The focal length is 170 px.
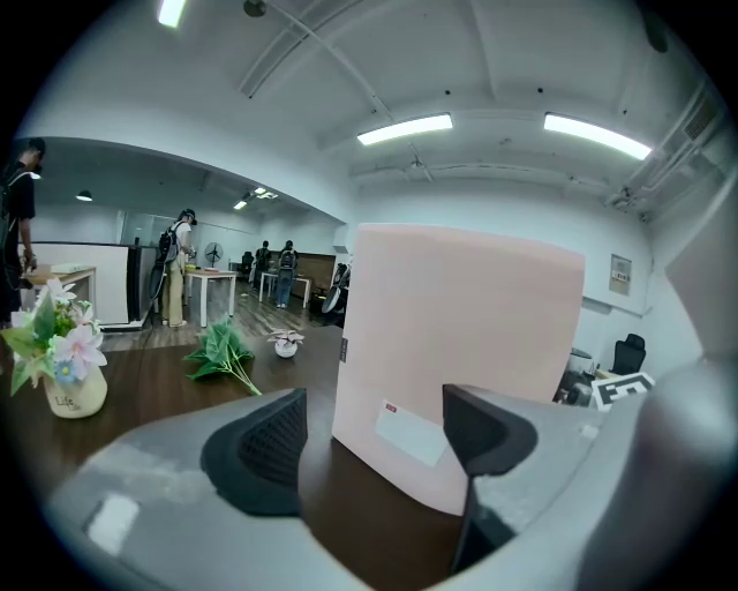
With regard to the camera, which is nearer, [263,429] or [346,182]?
[263,429]

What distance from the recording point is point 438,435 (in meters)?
0.158

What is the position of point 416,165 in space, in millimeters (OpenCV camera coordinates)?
(614, -1993, 2145)

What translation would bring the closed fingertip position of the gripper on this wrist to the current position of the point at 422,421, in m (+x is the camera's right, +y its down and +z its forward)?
(0.046, 0.084, 0.062)

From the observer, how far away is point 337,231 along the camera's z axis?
3595 mm

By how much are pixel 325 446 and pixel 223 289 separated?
218.02 inches

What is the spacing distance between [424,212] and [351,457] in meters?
3.205

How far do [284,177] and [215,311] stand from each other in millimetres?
2484

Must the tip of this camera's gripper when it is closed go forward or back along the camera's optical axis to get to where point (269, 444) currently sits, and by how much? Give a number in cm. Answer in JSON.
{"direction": "back", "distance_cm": 5.7}

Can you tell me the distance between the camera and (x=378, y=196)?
10.522ft

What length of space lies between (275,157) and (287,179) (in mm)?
390

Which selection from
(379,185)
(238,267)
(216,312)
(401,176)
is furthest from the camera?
(238,267)

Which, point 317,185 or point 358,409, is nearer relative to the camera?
point 358,409

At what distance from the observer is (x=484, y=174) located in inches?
82.74

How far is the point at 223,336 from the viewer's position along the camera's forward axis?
0.306m

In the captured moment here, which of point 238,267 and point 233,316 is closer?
point 233,316

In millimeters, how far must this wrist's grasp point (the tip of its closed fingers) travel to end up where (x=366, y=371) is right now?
123

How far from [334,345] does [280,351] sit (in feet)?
0.695

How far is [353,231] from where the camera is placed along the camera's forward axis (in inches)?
138.64

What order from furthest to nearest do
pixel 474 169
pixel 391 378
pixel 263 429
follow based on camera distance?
pixel 474 169 > pixel 391 378 > pixel 263 429

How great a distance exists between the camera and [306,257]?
4.359 m

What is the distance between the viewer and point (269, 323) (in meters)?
2.546

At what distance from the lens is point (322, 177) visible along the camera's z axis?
267.5 cm

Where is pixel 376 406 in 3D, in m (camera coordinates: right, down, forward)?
(0.002, 0.141, 0.211)

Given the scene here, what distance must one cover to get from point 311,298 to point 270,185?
2.303m

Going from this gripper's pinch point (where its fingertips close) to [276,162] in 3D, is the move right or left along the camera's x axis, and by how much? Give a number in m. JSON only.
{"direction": "left", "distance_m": 1.478}

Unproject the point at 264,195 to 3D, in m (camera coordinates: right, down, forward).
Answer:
(-2.790, -2.671, 3.577)
